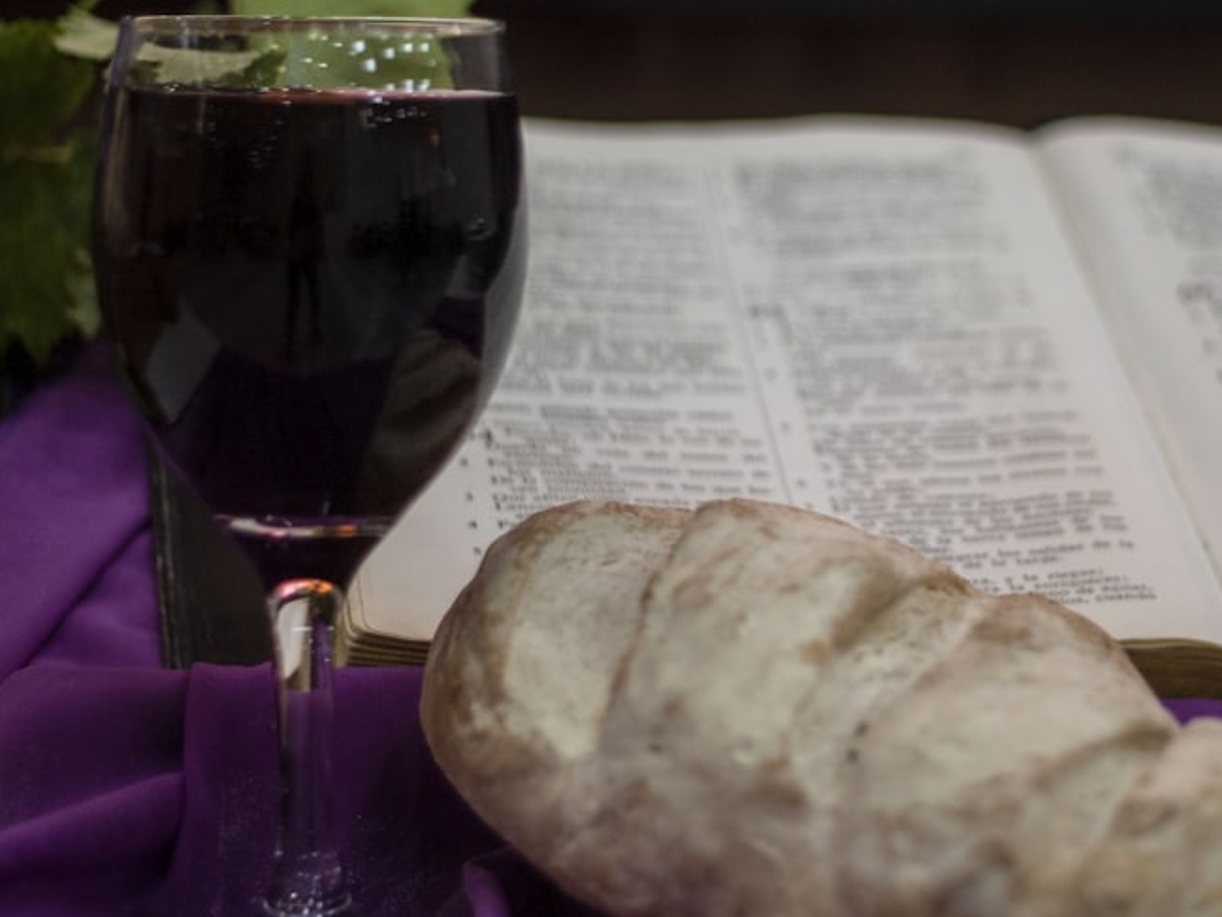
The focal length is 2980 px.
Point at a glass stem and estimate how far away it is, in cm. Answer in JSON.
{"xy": [305, 765], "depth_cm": 51.0}
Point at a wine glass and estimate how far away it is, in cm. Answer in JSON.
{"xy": [305, 362], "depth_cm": 48.6}
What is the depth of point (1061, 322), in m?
0.747
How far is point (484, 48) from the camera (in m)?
0.505
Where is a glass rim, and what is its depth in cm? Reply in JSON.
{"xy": [305, 25], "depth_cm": 48.6}
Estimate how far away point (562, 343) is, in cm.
70.7
